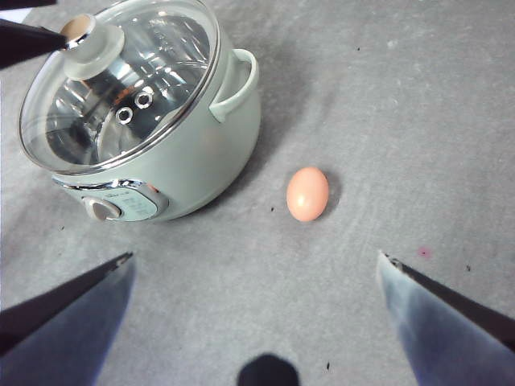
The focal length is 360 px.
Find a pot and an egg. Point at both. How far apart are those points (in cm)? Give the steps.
Pot: at (194, 161), depth ≈ 34.9 cm
Egg: at (307, 194), depth ≈ 35.4 cm
Gap in the image plane ≈ 11.4 cm
Depth gap = 35.4 - 34.9 = 0.5 cm
Total distance = √(gap in the image plane² + depth gap²) = √(11.4² + 0.5²) = 11.4 cm
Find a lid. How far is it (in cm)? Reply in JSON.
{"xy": [121, 89], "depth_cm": 44.7}
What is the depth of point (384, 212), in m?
0.36
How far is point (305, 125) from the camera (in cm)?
43.5
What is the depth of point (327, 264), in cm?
35.5
